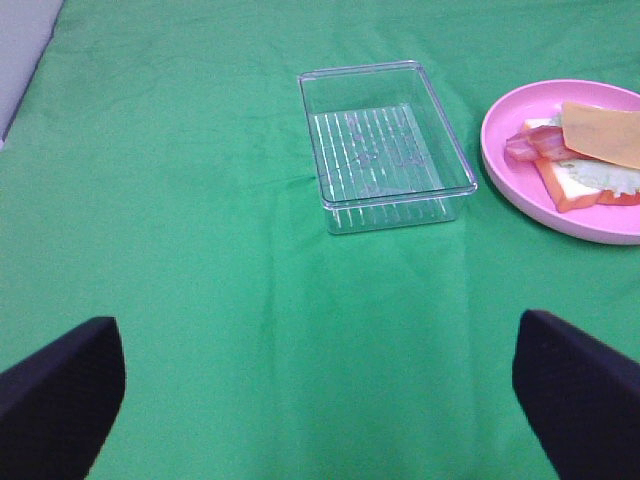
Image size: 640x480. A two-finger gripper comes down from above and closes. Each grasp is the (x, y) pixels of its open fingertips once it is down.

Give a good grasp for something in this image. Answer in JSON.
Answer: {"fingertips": [[411, 131], [456, 130]]}

